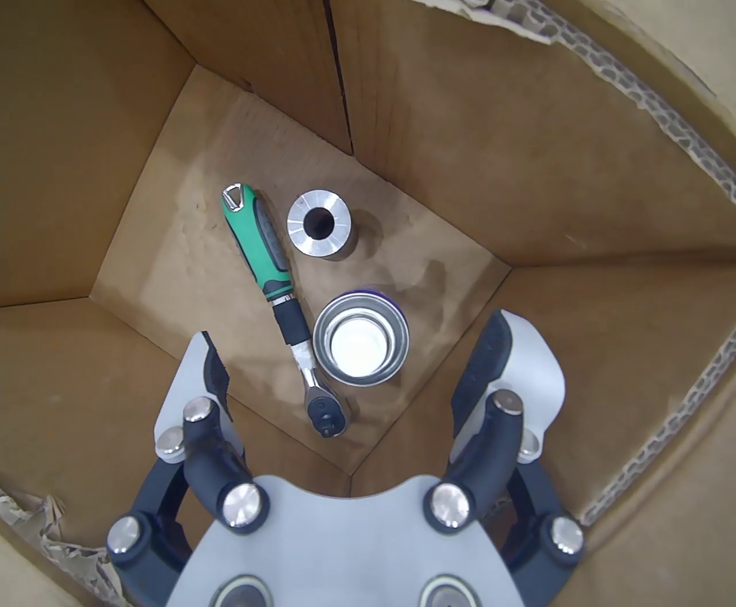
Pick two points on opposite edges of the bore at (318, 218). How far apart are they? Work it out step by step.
True span ≈ 2.0 cm
Endpoints: (318, 207), (318, 239)
Apparent span = 239 - 207 = 32 px
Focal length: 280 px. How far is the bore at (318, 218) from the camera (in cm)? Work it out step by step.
Distance from the camera = focal length · true span / apparent span = 280 · 2.0 / 32 = 17.5 cm
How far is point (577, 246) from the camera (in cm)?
11.7
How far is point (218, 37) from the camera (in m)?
0.138
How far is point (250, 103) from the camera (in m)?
0.200
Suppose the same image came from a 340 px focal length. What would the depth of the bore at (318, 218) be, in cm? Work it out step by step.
Distance from the camera = focal length · true span / apparent span = 340 · 2.0 / 32 = 21.2 cm
